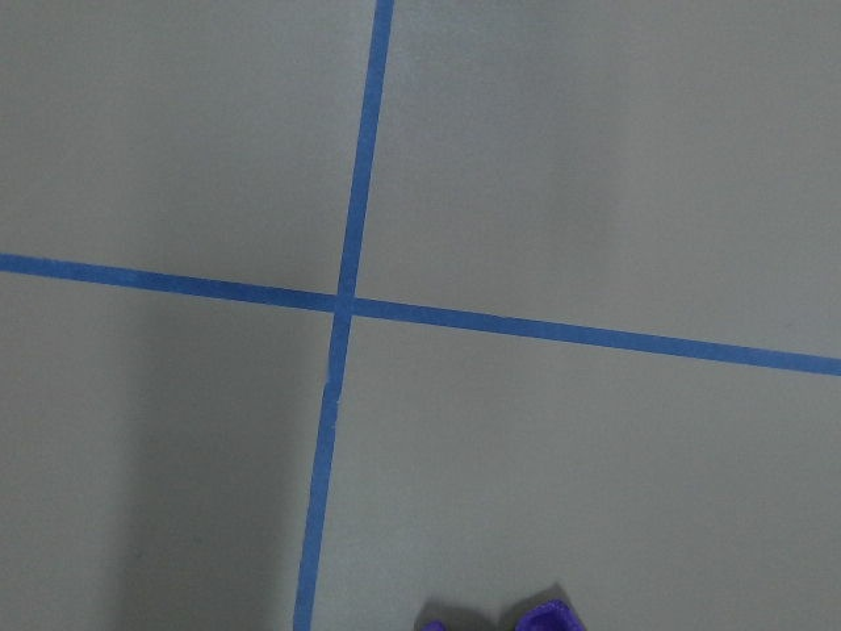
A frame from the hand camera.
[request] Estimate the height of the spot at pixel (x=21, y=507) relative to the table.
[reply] Its height is 0.0 cm.
